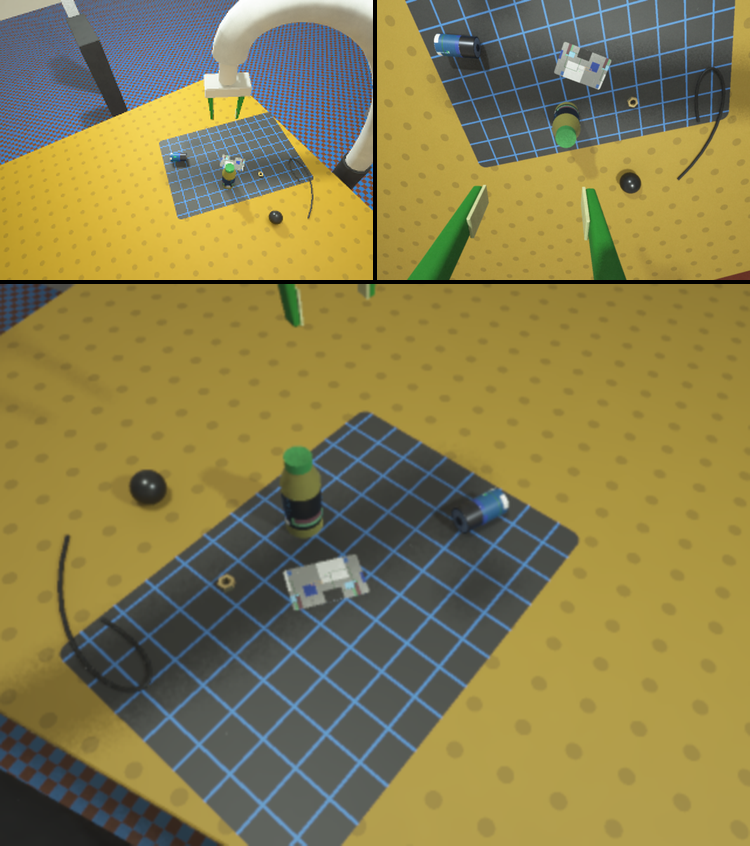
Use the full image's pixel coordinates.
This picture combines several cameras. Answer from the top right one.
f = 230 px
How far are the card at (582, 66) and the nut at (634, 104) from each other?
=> 11.5 centimeters
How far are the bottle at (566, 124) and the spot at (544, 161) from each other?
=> 15.9 centimeters
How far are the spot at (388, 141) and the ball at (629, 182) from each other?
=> 49.2 centimeters
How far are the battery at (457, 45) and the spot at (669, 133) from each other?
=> 40.0 centimeters
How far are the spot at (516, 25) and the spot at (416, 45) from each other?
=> 17.5 centimeters
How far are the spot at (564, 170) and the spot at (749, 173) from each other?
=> 38.2 centimeters
